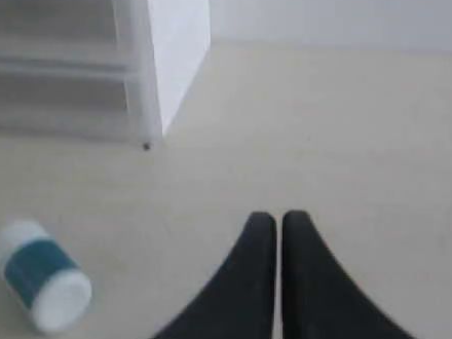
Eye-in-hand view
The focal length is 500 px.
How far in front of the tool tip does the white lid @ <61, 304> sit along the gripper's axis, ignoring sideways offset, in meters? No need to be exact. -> That'd be 0.15 meters.
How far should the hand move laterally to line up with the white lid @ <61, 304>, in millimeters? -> 136 millimeters left, roughly.
